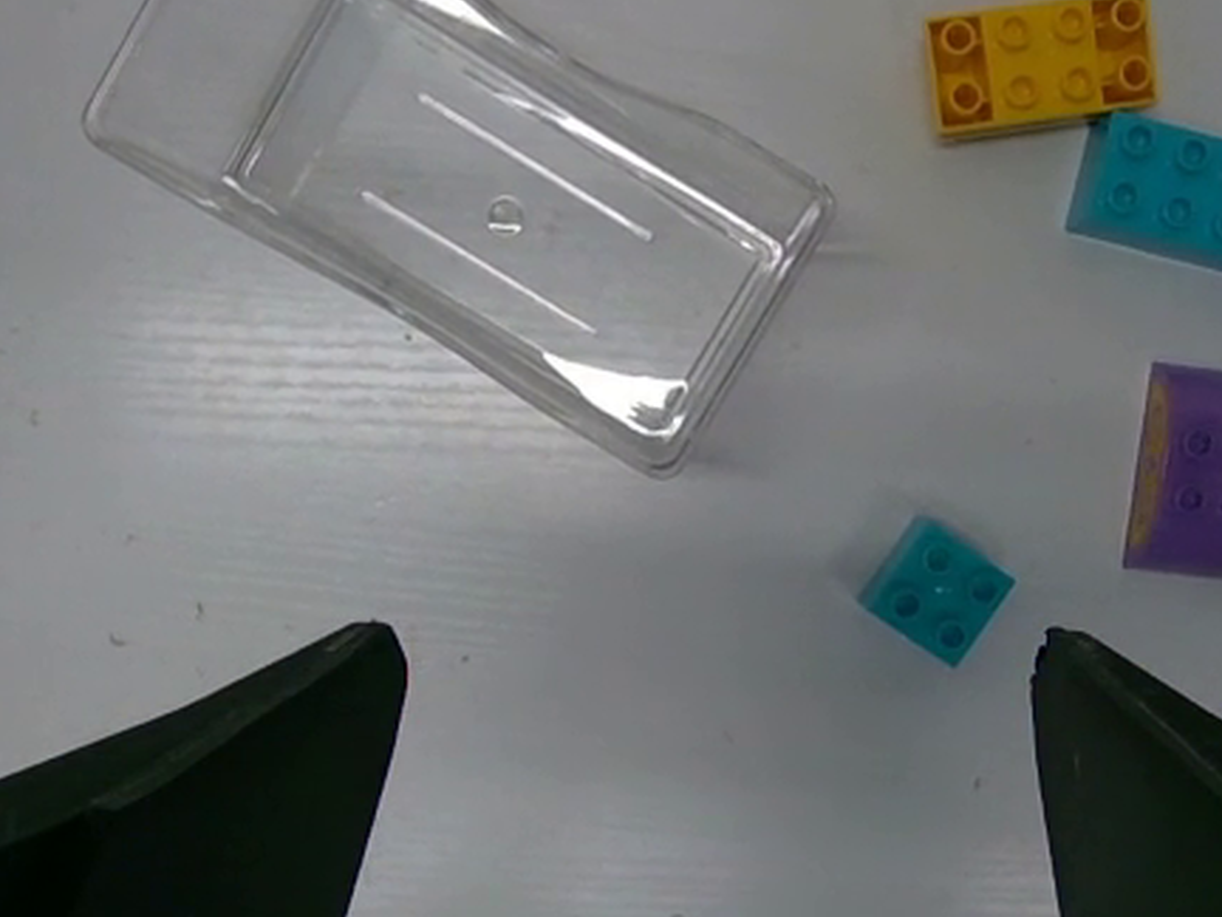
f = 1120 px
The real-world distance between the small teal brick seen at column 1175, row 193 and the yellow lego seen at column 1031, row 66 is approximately 5.3cm.
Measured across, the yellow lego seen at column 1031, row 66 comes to 3.2cm.
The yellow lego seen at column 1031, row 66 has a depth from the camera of 30.5cm.
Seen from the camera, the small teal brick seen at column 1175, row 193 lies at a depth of 30.6cm.
